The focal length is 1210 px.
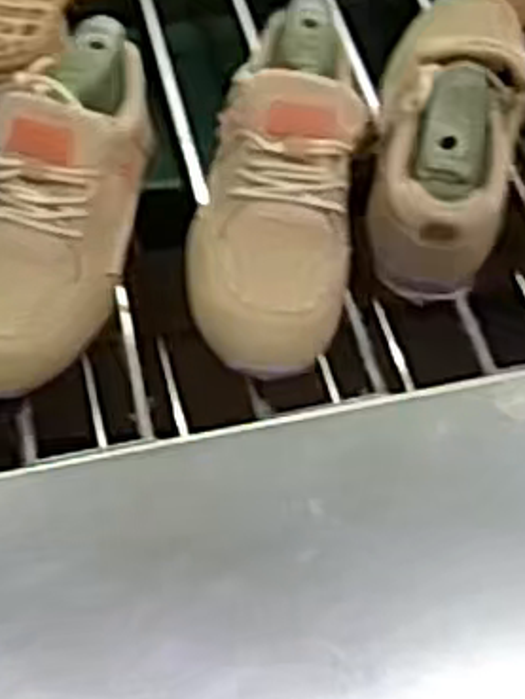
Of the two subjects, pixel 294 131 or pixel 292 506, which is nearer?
pixel 292 506

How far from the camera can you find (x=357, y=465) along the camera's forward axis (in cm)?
64.6

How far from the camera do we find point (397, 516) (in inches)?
25.01

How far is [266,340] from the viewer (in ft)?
2.307

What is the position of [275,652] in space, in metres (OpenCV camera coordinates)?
(0.006, 0.146, 0.587)

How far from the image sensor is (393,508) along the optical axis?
63.7 centimetres

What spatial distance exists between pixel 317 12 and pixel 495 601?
15.12 inches

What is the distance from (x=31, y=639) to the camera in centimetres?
57.9

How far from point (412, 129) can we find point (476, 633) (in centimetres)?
30.4

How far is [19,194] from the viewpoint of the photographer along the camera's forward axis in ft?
2.289

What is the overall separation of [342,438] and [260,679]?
0.137 metres

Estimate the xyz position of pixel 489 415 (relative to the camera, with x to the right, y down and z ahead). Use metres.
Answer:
(0.124, 0.036, 0.672)

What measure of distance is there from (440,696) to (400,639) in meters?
0.032

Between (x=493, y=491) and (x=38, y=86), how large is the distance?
1.138 feet

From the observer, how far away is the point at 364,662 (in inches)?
23.20

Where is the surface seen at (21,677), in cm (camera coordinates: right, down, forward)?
(-11.5, 15.6, 57.1)

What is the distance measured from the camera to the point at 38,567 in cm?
59.4

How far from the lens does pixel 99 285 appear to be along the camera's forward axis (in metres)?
0.723

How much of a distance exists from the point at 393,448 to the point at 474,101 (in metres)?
0.221

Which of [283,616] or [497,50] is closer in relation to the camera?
[283,616]

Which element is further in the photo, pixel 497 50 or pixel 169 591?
pixel 497 50
